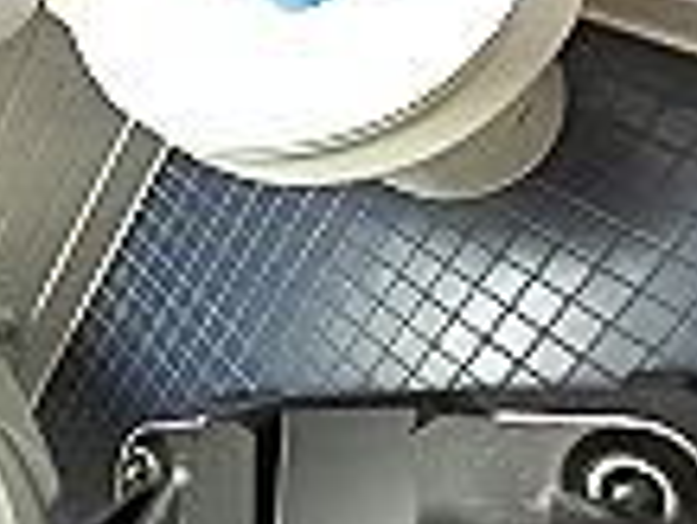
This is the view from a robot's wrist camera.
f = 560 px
In this picture, how far from the camera is the dark blue tiled floor at <418, 303>? -> 83.9 centimeters
Quick one: depth of the spot at <540, 322>? -> 76.6 centimeters
Give me the depth of the spot at <201, 175>. -> 106.3 centimeters
At what distance from the camera does the spot at <482, 150> appear? -> 65.5 centimeters
What is the distance between the camera and the spot at <156, 150>? -> 114.8 centimeters
